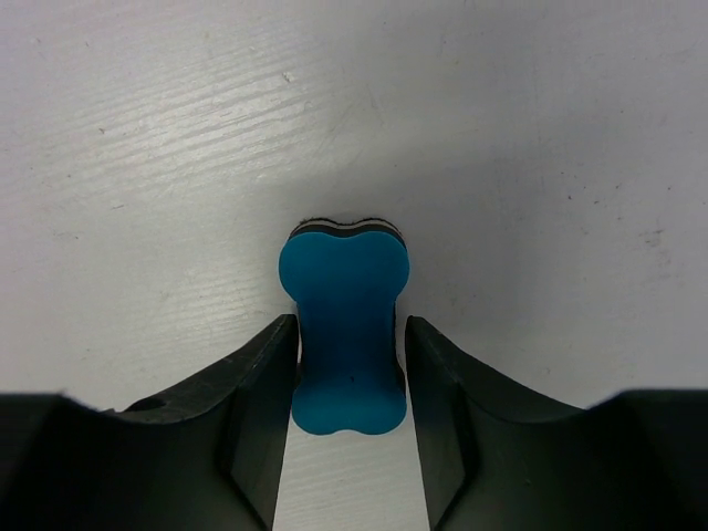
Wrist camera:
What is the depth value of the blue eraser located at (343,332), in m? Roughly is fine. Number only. 0.13
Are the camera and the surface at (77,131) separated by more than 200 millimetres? Nope
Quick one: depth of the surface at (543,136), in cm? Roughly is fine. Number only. 13
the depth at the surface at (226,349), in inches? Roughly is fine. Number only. 6
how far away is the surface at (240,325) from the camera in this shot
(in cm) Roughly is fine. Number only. 15
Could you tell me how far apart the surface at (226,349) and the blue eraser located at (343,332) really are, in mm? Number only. 51
